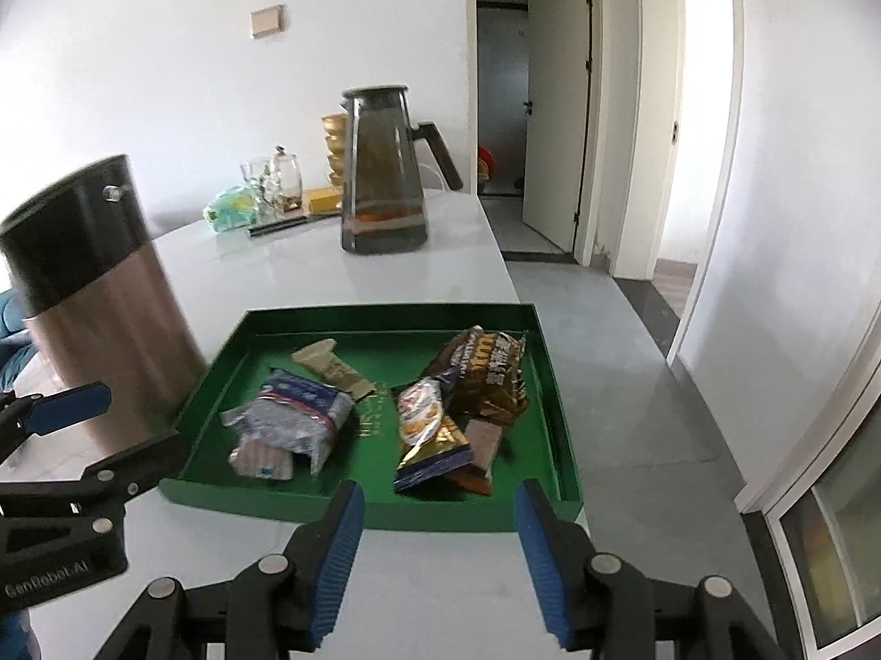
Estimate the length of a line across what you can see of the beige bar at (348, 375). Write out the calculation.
Physical size ≈ 6.9 cm
Edges: (306, 345), (373, 393)
Apparent size = √((373 - 306)² + (393 - 345)²) = 82 px
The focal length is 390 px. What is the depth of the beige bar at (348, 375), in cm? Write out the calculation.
Depth = focal length · physical size / apparent size = 390 · 6.9 / 82 = 32.8 cm
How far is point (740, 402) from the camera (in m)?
1.056
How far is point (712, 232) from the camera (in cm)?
111.6
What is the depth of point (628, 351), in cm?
161.3
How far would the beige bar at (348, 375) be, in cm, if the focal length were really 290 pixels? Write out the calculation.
Depth = focal length · physical size / apparent size = 290 · 6.9 / 82 = 24.4 cm
